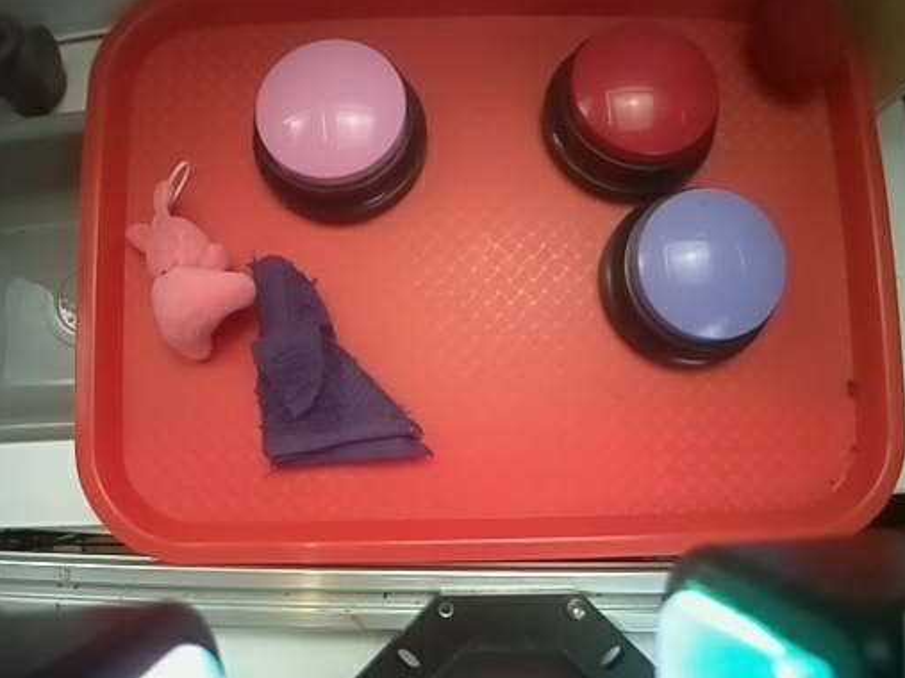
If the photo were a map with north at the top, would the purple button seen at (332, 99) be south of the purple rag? no
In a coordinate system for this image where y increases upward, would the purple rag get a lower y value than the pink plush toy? yes
